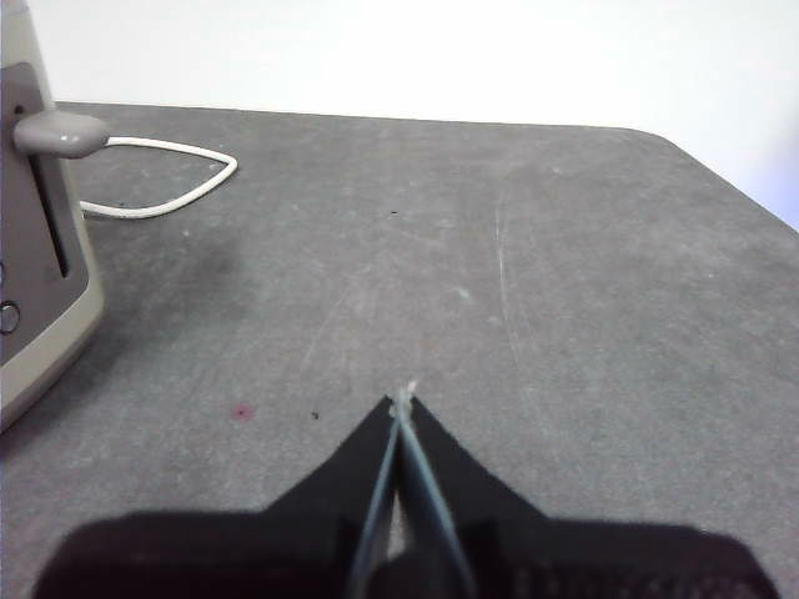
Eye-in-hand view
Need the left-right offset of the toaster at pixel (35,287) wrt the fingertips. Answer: left 0.16 m
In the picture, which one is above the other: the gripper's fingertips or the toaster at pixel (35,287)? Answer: the toaster at pixel (35,287)
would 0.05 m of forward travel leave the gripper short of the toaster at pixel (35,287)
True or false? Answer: true
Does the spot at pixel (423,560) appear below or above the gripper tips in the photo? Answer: below
